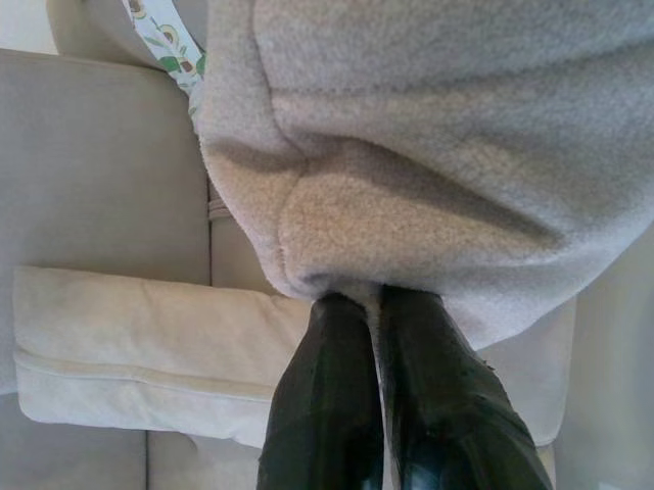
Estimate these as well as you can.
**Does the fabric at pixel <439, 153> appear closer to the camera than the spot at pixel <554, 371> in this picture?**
yes

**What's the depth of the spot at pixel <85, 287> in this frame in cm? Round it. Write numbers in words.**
sixty-three centimetres

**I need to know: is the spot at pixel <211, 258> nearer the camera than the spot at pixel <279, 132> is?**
no

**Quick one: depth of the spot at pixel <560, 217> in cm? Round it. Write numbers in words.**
seven centimetres

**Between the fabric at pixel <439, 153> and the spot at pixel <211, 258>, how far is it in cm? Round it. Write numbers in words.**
eighty-three centimetres

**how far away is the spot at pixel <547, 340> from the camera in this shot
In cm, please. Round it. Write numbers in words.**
forty-seven centimetres

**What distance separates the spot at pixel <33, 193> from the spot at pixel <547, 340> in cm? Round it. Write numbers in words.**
seventy-nine centimetres

